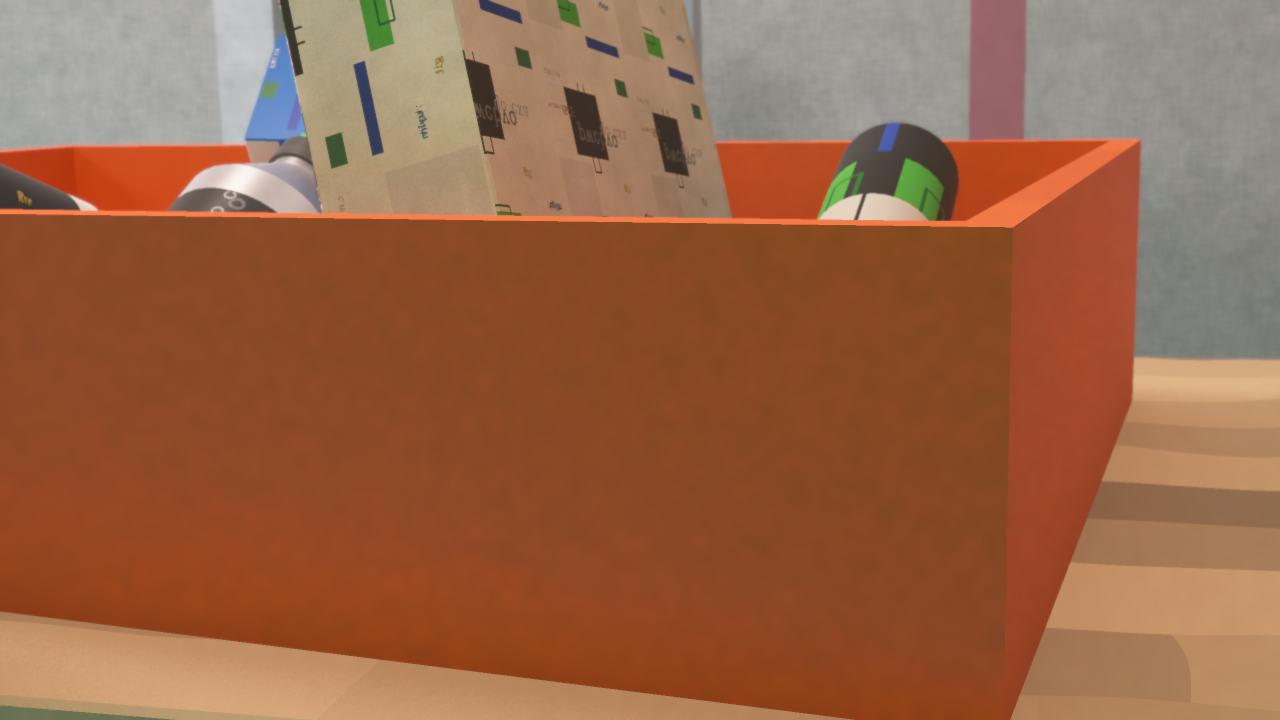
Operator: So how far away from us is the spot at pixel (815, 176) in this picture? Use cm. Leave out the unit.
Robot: 76.3
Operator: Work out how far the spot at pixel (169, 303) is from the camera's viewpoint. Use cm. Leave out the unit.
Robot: 43.7
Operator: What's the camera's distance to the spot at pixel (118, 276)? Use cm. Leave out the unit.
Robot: 44.2
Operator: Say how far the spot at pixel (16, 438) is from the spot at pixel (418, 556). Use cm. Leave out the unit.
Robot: 13.4
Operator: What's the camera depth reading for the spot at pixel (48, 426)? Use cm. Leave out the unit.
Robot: 46.0
